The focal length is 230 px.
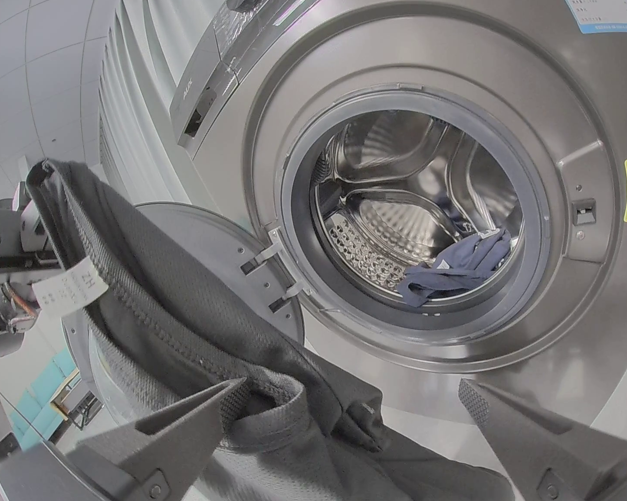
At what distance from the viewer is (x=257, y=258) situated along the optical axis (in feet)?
1.155

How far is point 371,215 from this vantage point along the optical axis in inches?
23.45

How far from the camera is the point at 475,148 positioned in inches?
13.53

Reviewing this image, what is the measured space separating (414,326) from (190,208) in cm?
38.8

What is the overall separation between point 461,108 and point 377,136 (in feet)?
1.212

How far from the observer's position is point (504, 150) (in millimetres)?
130

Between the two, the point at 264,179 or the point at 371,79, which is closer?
the point at 371,79

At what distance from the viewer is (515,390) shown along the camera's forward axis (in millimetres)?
216

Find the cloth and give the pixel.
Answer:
(262,369)

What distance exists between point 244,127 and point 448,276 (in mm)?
387

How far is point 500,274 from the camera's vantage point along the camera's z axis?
23.9 centimetres

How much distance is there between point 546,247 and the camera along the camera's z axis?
0.136 metres

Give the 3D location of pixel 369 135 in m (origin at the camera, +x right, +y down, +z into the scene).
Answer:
(0.123, -0.273, 0.489)

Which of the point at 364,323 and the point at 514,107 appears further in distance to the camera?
the point at 364,323

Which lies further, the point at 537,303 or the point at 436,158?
the point at 436,158

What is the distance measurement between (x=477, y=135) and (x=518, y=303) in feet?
0.577

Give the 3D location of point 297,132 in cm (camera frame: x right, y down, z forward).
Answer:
(-2.2, -13.6, 24.8)

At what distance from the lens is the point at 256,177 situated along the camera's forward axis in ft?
1.085
